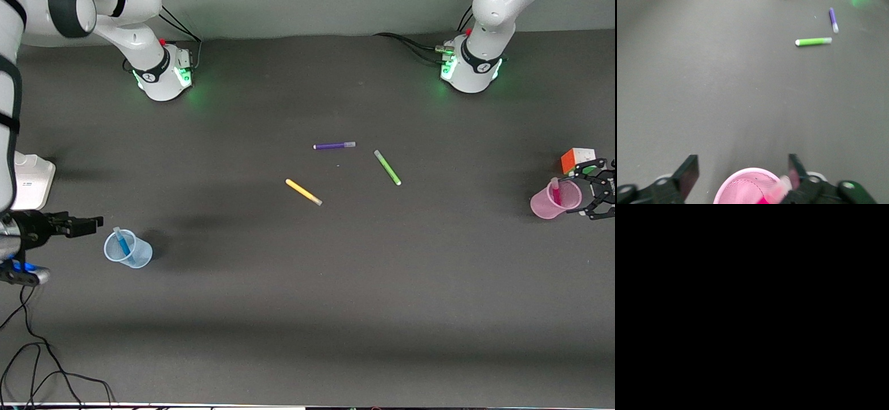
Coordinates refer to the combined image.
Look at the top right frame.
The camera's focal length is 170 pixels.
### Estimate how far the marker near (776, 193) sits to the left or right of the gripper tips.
Right by 37 mm

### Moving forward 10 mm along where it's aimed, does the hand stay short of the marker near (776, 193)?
Yep

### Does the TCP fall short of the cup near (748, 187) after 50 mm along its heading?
Yep

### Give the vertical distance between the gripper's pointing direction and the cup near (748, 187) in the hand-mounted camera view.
Down by 84 mm

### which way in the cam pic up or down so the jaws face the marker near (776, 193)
Down

